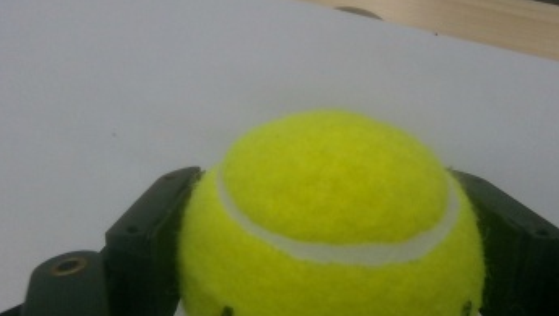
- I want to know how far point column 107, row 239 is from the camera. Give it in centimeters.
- Approximately 6.6 cm
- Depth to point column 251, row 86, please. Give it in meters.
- Approximately 0.170 m
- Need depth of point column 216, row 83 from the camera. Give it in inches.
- Approximately 6.7 in
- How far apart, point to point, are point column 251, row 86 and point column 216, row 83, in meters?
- Approximately 0.017 m
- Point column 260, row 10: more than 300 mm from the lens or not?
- No
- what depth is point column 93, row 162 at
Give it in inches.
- Approximately 5.7 in
